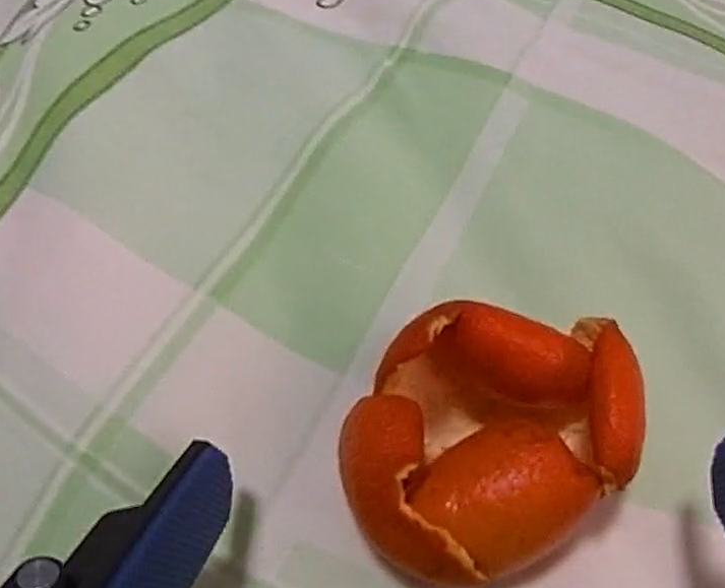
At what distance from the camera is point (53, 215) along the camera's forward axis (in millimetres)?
174

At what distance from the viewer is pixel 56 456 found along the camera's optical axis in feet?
0.436

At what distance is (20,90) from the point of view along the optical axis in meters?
0.209

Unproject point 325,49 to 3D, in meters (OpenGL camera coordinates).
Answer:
(-0.016, 0.090, -0.219)

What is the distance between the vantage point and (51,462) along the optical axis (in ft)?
0.432

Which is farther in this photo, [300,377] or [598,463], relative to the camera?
[300,377]

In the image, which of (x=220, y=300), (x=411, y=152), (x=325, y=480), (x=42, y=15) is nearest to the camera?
(x=325, y=480)

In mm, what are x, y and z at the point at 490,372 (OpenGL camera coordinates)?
(25, -16, -121)

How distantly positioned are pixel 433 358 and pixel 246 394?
49mm

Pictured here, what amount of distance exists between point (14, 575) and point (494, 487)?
81mm

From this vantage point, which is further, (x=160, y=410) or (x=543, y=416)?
(x=160, y=410)

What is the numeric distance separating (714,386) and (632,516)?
44 mm

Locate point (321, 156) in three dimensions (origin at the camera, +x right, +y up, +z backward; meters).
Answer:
(-0.013, 0.042, -0.188)

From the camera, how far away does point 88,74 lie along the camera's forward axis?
0.692ft

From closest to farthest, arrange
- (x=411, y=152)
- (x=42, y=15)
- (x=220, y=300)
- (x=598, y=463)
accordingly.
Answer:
(x=598, y=463) < (x=220, y=300) < (x=411, y=152) < (x=42, y=15)

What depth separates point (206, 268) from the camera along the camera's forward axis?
165 mm

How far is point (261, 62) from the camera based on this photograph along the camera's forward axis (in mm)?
215

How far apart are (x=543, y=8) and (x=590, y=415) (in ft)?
0.641

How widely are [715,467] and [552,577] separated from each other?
0.136 feet

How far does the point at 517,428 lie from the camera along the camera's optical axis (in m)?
0.112

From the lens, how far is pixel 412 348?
0.119 meters

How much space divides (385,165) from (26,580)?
0.489 ft

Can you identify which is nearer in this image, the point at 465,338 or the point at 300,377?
the point at 465,338
